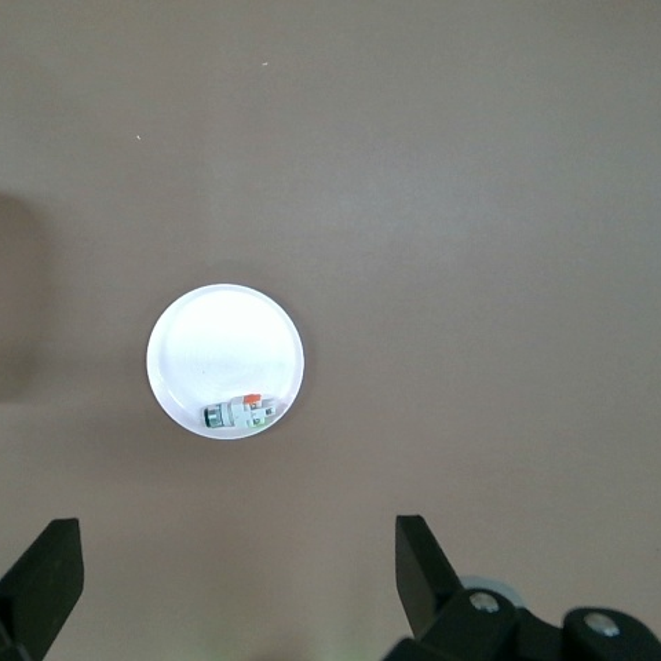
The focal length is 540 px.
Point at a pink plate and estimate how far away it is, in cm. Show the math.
Pixel: (203, 344)
Opposite edges: (146, 362), (305, 362)
Size in pixels = 305 - 146 = 159 px
Real size ~ 18.7 cm
Distance from the camera = focal length * real size / size in pixels = 540 * 18.7 / 159 = 63.5 cm
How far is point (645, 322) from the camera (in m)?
0.627
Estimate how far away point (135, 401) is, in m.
0.650
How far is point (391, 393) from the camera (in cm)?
64.3
